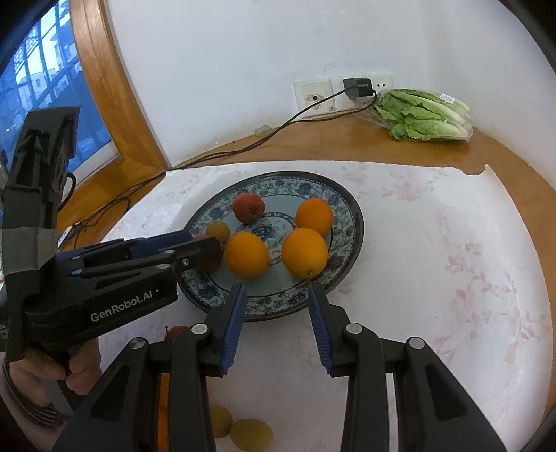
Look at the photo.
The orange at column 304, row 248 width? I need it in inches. 1.3
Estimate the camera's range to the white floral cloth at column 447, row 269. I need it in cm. 13.0
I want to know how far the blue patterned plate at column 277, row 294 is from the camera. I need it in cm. 15.4
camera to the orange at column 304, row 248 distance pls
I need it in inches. 5.6
